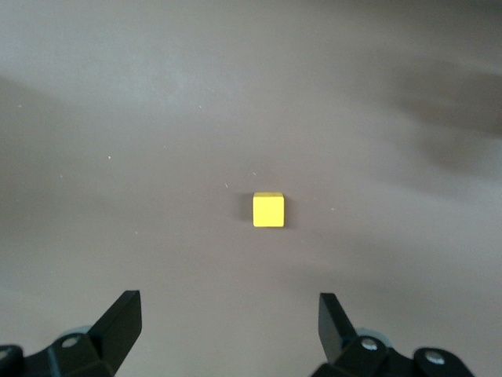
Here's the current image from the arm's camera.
How far from the tips of my gripper is the block at (x=268, y=211)? Answer in cm. Round it. Approximately 33 centimeters
